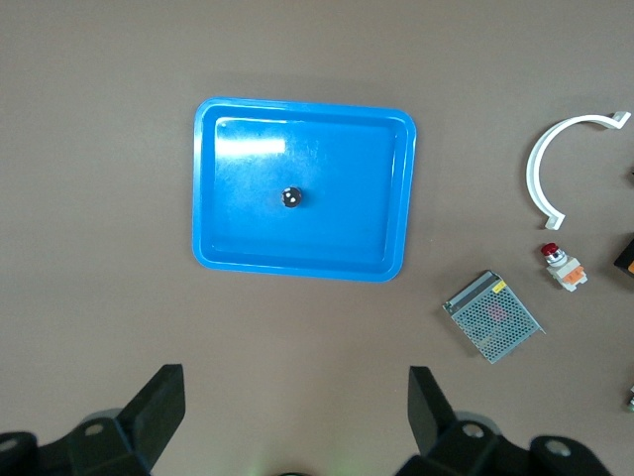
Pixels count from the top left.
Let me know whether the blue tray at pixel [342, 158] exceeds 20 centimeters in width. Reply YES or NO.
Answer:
YES.
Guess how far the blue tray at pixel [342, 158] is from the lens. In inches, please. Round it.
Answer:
24 inches, roughly.
